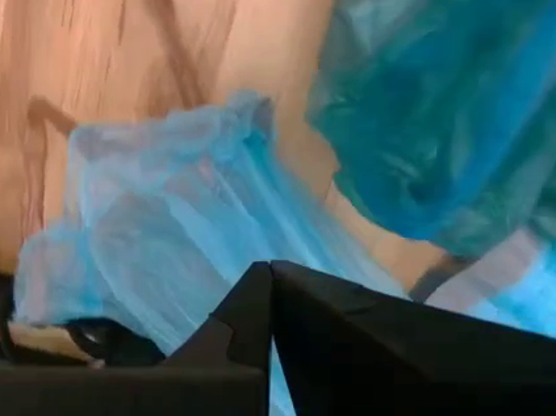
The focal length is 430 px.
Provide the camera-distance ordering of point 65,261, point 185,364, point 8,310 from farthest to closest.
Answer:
point 8,310 > point 65,261 > point 185,364

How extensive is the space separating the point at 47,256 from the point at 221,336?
0.169m

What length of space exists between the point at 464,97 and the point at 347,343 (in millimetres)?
241

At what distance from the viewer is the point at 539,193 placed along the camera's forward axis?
0.284 meters

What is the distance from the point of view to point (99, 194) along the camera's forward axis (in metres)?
0.193

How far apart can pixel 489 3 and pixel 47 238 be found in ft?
0.904

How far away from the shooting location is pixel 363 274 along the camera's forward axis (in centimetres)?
29.4

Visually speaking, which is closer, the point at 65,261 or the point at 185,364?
the point at 185,364

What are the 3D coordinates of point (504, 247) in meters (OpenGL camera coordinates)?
(0.147, -0.026, -0.297)

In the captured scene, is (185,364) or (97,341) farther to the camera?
(97,341)

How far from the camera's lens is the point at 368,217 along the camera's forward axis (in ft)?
0.946

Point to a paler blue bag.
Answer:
(161,239)

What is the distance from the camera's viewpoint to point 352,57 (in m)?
0.267

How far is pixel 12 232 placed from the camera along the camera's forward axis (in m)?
0.271

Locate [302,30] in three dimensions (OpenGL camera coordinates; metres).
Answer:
(0.014, 0.108, -0.260)

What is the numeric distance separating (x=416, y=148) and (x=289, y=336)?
214mm

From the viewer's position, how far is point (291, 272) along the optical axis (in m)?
0.096

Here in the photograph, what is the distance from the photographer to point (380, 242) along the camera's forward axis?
302 millimetres
